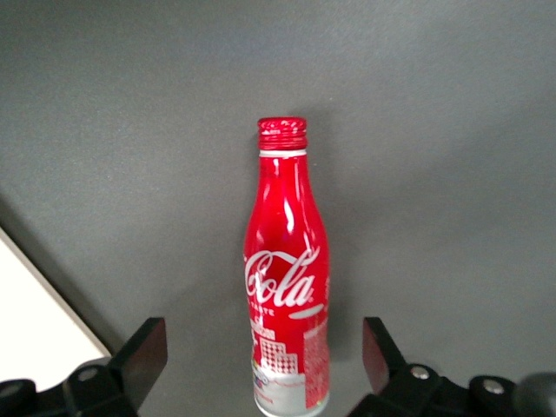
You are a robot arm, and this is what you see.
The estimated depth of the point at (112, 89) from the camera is 20.8 cm.
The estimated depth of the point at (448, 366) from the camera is 25.6 cm.
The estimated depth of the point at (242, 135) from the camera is 21.5 cm.
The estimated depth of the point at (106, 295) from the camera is 24.2 cm.
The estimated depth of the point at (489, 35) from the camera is 20.0 cm.
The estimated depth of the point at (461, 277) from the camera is 23.8 cm.
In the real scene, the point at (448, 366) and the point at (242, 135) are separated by 23.2 cm, point to point.
